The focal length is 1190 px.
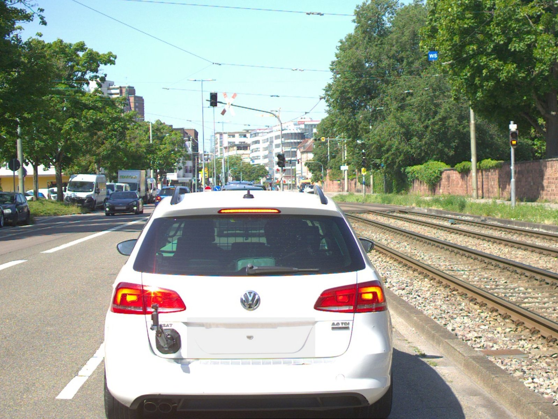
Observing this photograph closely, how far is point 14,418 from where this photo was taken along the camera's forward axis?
7.67m

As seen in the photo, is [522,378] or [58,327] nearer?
[522,378]

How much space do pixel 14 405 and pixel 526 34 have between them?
156ft

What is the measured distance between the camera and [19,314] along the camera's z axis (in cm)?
1370

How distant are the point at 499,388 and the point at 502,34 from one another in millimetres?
47331

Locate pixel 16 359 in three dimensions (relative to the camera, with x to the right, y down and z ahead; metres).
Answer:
(-2.24, 1.27, 10.22)

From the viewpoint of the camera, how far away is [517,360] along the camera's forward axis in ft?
31.5

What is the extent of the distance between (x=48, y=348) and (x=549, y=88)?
155ft

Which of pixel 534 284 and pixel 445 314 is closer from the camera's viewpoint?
pixel 445 314

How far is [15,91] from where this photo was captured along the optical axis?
5598 centimetres

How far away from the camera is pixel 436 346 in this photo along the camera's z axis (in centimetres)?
1094

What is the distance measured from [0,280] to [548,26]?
40863 millimetres

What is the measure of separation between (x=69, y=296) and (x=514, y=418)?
900cm

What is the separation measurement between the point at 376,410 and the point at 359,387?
0.15 m

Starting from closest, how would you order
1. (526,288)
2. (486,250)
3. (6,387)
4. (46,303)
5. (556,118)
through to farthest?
(6,387)
(46,303)
(526,288)
(486,250)
(556,118)

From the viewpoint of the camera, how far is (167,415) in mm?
6189

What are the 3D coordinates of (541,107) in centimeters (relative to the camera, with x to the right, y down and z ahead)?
(1265, -486, 5743)

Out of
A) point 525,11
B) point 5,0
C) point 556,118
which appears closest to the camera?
point 5,0

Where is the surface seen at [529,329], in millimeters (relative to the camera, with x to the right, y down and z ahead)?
(2556, 1212, 12161)

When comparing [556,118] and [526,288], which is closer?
[526,288]

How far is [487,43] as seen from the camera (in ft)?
180

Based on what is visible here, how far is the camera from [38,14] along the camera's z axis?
55.3 meters

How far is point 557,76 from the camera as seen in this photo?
5800 centimetres
